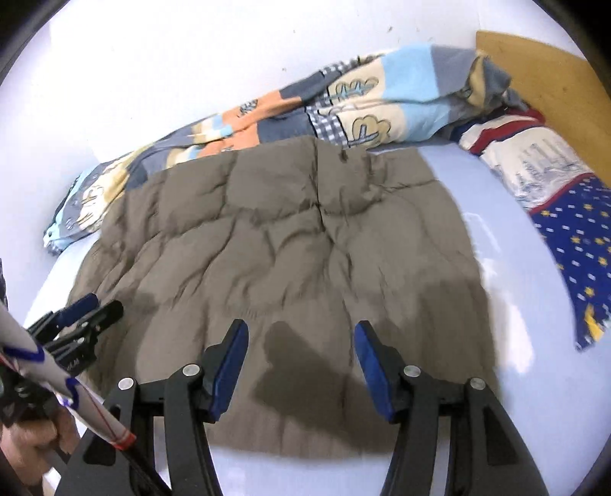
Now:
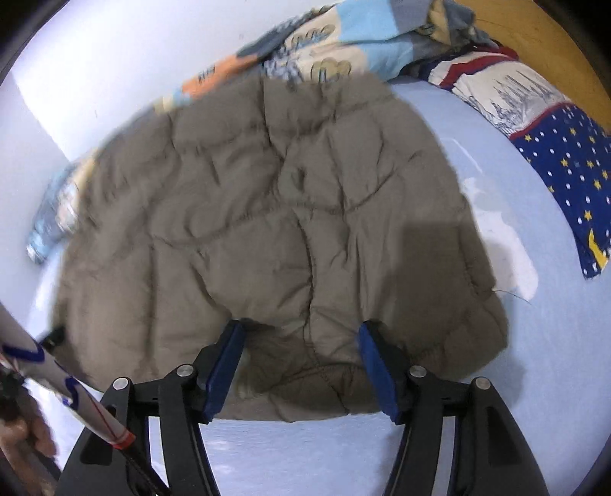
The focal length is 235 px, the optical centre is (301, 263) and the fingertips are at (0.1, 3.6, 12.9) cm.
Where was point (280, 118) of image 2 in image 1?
[332, 196]
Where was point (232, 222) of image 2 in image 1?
[288, 297]
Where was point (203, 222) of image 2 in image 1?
[261, 291]
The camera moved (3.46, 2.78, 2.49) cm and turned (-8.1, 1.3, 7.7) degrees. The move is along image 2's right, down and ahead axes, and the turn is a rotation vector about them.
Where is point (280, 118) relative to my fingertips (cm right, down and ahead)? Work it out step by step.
Same point in image 1: (332, 196)
Lens distortion: too large to triangulate
Depth ≈ 16.9 cm
Right of the camera ≈ -1.8 cm
Down from the camera ≈ -12.2 cm
From the fingertips = (right, down, depth) - fingertips = (-1.8, -12.2, 16.9) - (0.1, 3.6, 12.9) = (-1.9, -15.8, 4.0) cm
If I closed now, would that point be between the fingertips? no
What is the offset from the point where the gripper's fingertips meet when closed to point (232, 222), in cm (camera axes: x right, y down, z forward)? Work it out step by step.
Same point in image 1: (288, 297)
Lens distortion: small
Without the rotation = (288, 297) rotated by (8.1, -1.3, -7.7) degrees = (285, 265)
Disparity in x = 285 - 232 = 53 px
Pixels from centre = 285 - 301 = -16 px
Depth = (focal length · move right - pixels from centre · move ahead) / disparity = (235 · 3.46 - (-16) · 2.49) / 53 = (813.1 - (-39.84)) / 53 = 852.94 / 53 = 16.1 cm
Right of the camera ≈ -4.9 cm
Down from the camera ≈ -2.9 cm
From the fingertips = (right, down, depth) - fingertips = (-4.9, -2.9, 16.1) - (0.1, 3.6, 12.9) = (-5.0, -6.5, 3.2) cm
If I closed now, would that point be between the fingertips? no
